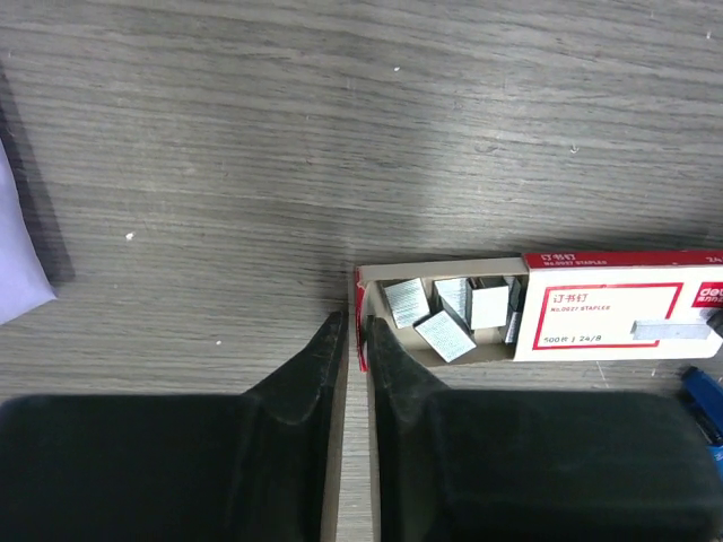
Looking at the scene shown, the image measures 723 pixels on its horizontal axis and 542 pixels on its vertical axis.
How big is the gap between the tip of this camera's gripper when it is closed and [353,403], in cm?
4.2

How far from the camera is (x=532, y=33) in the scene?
0.11 m

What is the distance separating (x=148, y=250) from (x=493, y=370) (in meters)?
0.13

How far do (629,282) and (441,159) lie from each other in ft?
0.23

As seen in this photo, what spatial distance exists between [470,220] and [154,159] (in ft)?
0.30

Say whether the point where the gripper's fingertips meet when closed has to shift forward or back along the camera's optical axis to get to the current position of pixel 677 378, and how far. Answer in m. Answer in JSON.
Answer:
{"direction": "forward", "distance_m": 0.037}

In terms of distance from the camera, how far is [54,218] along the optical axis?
0.12 metres

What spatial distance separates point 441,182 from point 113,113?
0.09 meters

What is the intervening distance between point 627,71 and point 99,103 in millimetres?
139

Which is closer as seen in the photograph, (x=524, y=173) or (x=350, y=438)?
(x=524, y=173)

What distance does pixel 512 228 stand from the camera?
0.462 feet

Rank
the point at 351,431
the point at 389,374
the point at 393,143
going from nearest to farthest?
the point at 389,374, the point at 393,143, the point at 351,431

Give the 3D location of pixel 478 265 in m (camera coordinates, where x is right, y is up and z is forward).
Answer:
(0.037, 0.002, 0.140)

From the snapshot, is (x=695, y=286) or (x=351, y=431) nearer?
(x=695, y=286)

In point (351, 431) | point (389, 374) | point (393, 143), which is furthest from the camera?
point (351, 431)

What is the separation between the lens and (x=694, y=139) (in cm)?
13.2

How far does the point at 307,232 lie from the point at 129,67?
6.2 centimetres

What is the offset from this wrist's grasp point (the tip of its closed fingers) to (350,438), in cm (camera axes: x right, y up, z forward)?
(-0.2, -5.2, 3.5)

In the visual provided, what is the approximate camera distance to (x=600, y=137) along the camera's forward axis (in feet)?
0.42

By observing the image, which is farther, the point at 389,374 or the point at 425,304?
the point at 425,304

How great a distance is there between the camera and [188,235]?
131 millimetres

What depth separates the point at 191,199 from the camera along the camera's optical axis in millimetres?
125

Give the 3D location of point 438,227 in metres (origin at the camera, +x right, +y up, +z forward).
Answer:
(0.024, 0.014, 0.138)

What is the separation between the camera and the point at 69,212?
0.12m

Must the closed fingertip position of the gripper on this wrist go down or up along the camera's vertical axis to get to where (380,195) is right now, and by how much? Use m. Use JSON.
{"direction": "up", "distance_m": 0.040}

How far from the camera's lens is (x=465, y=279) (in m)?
0.14

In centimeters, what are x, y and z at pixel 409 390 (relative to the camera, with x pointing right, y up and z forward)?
(0.9, -2.3, 8.6)
